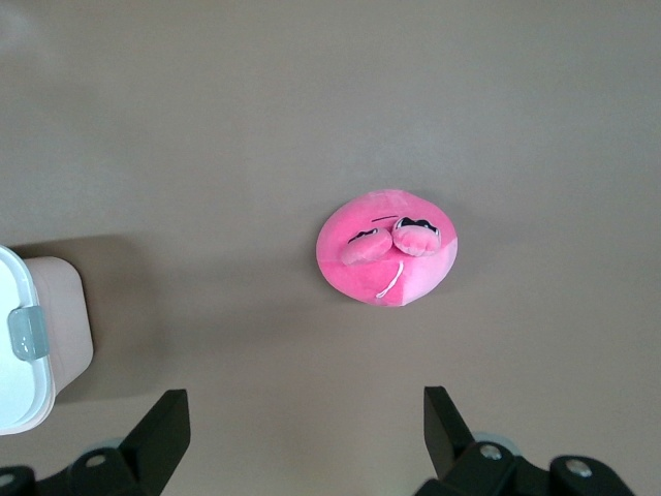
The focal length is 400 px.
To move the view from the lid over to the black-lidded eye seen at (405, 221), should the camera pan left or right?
right
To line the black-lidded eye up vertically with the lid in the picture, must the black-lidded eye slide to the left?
yes
